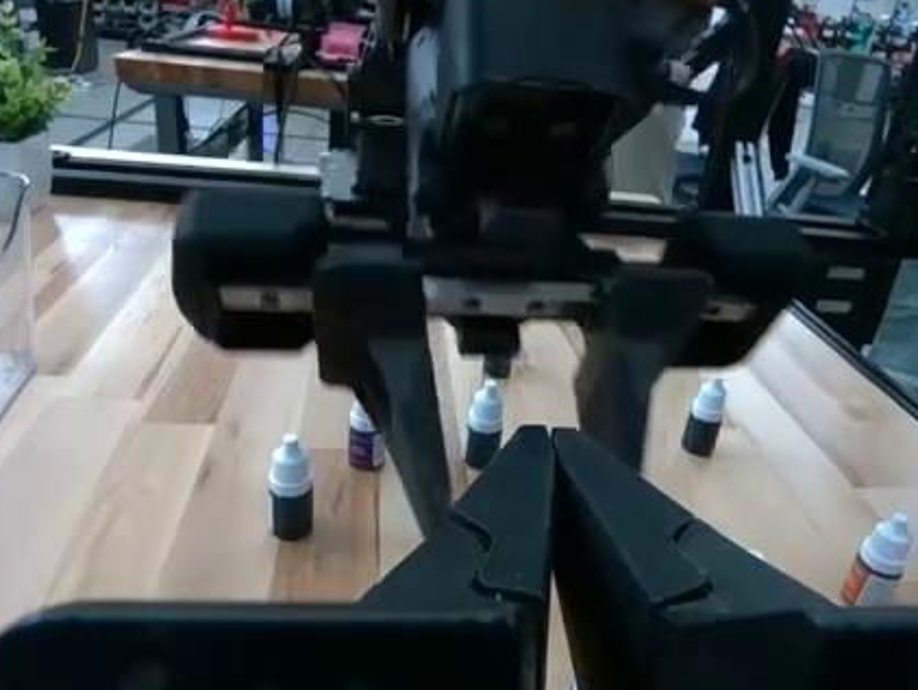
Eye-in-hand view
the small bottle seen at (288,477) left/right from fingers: 10 cm left.
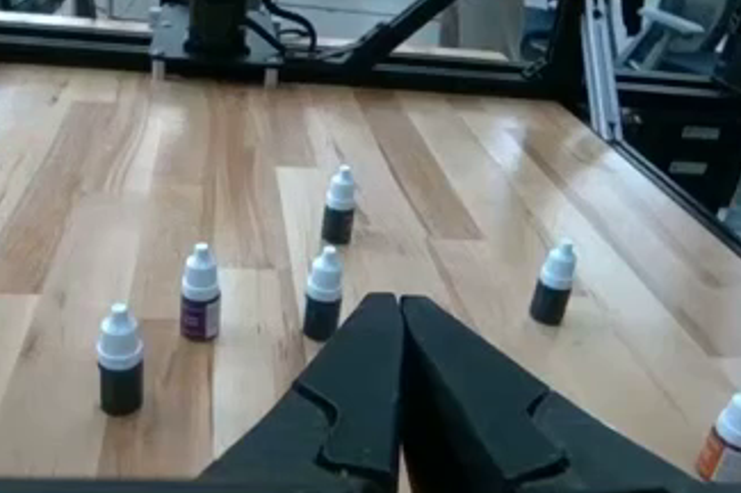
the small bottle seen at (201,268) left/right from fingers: 8 cm left.
